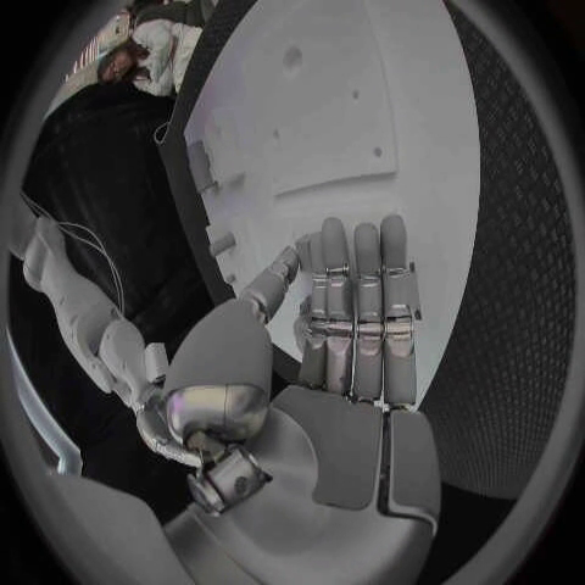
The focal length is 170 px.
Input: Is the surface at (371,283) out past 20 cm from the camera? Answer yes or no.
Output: no
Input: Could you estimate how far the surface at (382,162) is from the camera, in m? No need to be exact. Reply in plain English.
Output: The surface at (382,162) lies at roughly 0.08 m from the camera.
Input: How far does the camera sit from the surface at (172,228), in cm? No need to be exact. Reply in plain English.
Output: The distance from the camera to the surface at (172,228) is 82 cm.
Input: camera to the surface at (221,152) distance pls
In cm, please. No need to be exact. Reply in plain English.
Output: The camera sees the surface at (221,152) at a depth of 15 cm.
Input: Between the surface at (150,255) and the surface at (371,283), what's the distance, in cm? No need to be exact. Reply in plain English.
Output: The vector from the surface at (150,255) to the surface at (371,283) has a length of 116 cm.
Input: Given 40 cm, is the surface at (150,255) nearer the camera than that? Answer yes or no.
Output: no
